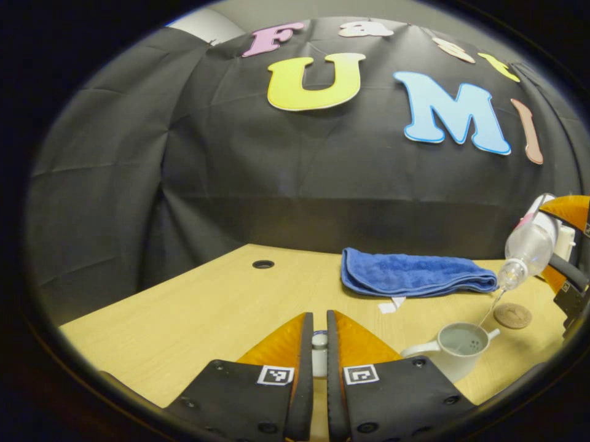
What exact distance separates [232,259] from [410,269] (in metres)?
0.478

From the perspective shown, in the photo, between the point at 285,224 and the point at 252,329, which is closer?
the point at 252,329

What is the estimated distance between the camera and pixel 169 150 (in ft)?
2.070

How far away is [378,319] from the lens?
255mm

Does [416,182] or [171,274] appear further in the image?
[171,274]

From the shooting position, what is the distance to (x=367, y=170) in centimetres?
50.4

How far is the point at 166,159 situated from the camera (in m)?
0.636

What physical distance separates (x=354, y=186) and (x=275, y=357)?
519 millimetres

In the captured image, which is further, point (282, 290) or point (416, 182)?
point (416, 182)

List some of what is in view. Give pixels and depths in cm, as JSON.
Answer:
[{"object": "wooden table", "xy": [219, 307], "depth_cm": 29.3}, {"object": "teapot lid", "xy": [319, 355], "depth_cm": 7.1}]

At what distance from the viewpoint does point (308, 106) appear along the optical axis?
51.6 centimetres

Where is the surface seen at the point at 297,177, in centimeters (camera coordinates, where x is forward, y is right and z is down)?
(57.0, 0.6, -14.5)

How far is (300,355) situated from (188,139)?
2.684 feet

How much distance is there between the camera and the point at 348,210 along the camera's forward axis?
21.28 inches

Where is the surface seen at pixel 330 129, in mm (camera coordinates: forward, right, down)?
(517, 97, -309)

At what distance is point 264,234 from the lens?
66.2 centimetres

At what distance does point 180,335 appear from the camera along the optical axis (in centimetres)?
20.0

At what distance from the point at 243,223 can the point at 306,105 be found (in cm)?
48.8
